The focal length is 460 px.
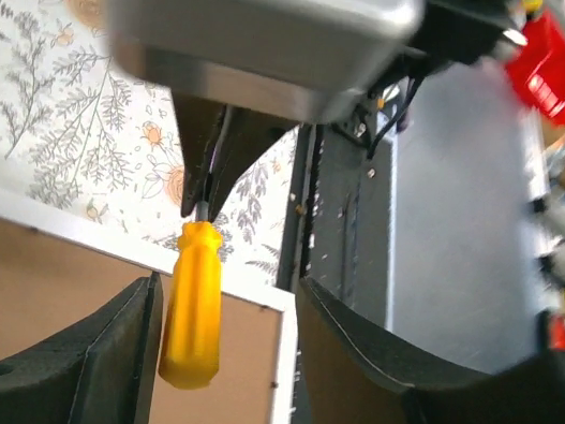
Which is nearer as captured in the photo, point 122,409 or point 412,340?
point 122,409

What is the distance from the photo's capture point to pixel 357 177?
549mm

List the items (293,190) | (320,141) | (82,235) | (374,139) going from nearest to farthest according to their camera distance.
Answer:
1. (82,235)
2. (293,190)
3. (320,141)
4. (374,139)

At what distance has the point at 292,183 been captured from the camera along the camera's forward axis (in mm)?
479

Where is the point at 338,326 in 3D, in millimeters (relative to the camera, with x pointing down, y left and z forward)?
(24, -12, 98)

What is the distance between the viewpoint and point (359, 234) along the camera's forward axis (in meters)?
0.524

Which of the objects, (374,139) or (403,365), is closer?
(403,365)

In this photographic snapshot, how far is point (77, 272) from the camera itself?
290 mm

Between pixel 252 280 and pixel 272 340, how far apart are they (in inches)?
2.07

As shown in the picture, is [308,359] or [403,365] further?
[308,359]

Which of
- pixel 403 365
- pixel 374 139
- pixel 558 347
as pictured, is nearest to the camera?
pixel 403 365

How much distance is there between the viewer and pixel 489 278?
2.271ft

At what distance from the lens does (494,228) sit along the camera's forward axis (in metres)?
0.750

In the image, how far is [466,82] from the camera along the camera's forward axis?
0.832m

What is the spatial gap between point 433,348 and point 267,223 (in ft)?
0.882

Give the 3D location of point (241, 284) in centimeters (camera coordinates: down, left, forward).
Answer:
(6.0, 3.4, 37.7)

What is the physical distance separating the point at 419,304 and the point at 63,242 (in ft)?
1.373

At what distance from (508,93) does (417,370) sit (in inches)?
39.48

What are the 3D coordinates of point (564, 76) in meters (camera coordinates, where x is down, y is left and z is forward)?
(-0.270, -0.561, 0.985)

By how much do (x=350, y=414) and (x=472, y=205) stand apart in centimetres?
69.9

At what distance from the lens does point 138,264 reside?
12.61 inches

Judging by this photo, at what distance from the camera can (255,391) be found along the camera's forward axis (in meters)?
0.357

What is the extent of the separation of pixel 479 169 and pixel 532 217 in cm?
17.3
